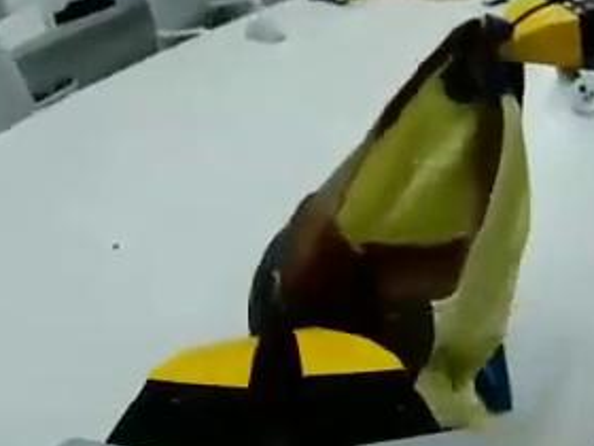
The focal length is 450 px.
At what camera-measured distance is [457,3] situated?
1182mm

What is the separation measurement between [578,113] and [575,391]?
0.524 metres

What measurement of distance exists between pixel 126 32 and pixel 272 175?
2105 mm

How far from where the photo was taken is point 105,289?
0.508 meters

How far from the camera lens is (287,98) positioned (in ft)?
2.720

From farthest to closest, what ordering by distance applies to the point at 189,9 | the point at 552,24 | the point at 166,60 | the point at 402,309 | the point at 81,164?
1. the point at 189,9
2. the point at 166,60
3. the point at 81,164
4. the point at 552,24
5. the point at 402,309

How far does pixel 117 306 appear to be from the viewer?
0.488 metres

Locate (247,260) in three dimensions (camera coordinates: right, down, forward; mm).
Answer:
(-58, 44, 529)

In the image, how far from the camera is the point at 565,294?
0.423 meters

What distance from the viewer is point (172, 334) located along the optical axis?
0.457m

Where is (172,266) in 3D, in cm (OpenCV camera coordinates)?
(-14.8, 5.6, 53.2)

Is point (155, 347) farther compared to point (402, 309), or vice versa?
point (155, 347)

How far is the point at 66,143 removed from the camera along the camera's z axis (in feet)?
2.628

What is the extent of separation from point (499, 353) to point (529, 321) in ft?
0.176

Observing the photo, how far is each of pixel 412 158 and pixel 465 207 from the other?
0.023 m

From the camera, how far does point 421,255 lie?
0.127 metres

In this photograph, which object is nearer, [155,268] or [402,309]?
[402,309]

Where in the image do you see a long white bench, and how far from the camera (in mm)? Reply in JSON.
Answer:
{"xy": [121, 194], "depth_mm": 650}
